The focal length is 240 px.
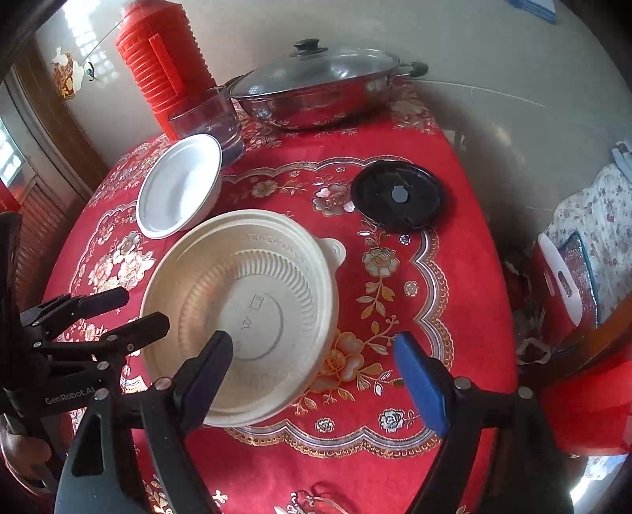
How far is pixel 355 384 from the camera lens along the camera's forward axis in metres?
0.143

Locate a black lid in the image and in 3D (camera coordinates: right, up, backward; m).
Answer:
[397, 195], at (0.074, 0.063, -0.198)

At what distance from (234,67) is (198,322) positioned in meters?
0.528

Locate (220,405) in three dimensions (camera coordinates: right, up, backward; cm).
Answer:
(-5.6, -8.3, -12.3)

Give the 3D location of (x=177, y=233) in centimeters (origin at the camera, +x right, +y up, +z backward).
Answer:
(-16.1, 4.0, -25.4)

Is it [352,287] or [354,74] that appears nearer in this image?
[352,287]

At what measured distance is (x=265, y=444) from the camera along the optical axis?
0.133 m

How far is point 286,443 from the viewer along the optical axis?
131 millimetres

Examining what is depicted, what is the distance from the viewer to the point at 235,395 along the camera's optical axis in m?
0.147

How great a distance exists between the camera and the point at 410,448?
11.3 cm

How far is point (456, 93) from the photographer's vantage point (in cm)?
37.3

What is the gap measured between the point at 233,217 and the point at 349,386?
0.144 m

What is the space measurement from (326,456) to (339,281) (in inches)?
4.99

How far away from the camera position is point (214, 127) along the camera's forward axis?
0.808ft

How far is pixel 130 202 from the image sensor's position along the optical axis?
340 millimetres

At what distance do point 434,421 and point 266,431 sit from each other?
120 mm

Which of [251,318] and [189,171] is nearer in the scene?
[251,318]

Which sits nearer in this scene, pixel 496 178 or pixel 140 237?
pixel 140 237
